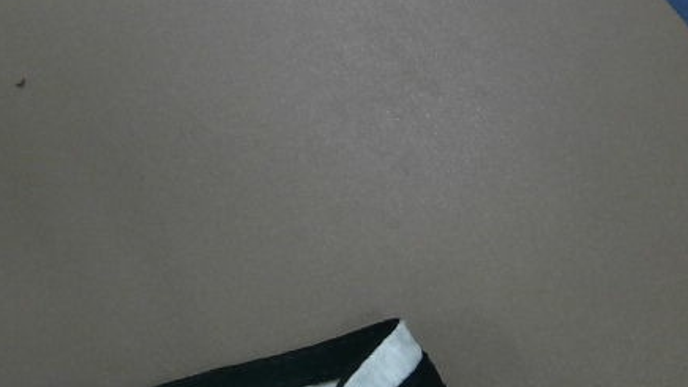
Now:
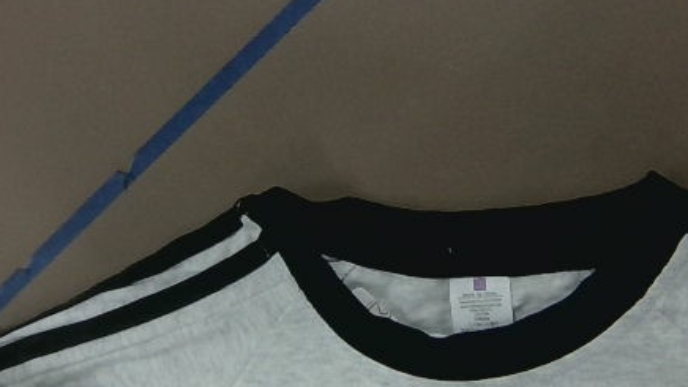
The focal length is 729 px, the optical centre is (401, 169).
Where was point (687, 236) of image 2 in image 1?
out of view
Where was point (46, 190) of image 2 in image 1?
out of view
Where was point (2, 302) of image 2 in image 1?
out of view
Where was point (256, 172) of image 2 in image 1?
out of view
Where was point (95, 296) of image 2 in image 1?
out of view
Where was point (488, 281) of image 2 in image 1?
out of view
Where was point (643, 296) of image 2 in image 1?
out of view
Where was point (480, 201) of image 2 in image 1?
out of view
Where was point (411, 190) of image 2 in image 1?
out of view
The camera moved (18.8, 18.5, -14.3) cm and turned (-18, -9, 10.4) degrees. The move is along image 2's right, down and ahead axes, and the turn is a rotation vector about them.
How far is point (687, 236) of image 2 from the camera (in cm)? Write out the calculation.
Same point in image 1: out of view, so can't triangulate
Depth ~ 28.6 cm
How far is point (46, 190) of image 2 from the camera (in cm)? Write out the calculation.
Same point in image 1: out of view, so can't triangulate
Depth ~ 37.1 cm
